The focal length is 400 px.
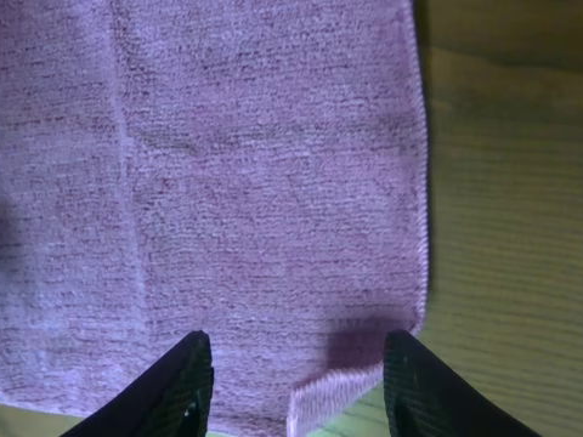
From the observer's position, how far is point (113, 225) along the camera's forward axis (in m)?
0.215

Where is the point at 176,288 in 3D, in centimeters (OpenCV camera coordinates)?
(-6.2, 3.8, 21.4)

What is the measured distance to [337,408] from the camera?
0.201 m

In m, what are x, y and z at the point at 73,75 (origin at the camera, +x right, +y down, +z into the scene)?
(-0.114, -0.075, 0.204)

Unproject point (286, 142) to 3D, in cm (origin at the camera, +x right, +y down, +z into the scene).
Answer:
(-0.3, -3.6, 18.7)

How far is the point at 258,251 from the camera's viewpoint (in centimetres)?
20.0

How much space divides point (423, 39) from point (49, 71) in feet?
0.619

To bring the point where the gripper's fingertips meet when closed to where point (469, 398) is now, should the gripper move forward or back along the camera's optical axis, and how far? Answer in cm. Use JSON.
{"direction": "back", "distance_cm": 3.4}

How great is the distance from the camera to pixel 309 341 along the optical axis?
201 millimetres

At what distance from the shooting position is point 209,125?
19.3 centimetres

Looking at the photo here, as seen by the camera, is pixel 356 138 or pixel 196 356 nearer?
pixel 196 356

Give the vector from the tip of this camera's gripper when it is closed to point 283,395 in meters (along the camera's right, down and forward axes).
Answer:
(-0.004, 0.059, 0.113)

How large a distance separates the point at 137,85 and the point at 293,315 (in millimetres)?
140

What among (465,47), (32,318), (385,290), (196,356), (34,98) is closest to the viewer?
(196,356)

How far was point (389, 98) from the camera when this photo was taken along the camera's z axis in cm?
17.4

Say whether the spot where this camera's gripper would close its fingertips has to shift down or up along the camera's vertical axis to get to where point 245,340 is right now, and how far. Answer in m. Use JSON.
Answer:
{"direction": "down", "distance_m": 0.031}

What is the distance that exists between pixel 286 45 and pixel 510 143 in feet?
0.353

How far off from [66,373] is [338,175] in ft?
0.680

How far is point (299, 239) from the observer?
0.639 feet

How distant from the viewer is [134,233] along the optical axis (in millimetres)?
213

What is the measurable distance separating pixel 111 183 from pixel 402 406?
7.27 inches

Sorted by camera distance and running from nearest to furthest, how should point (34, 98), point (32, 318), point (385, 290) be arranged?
point (385, 290), point (34, 98), point (32, 318)

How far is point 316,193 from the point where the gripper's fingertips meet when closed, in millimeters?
105

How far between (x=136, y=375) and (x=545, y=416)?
0.216 metres

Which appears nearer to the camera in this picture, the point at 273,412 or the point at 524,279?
the point at 524,279

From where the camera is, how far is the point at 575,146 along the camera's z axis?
0.161 m
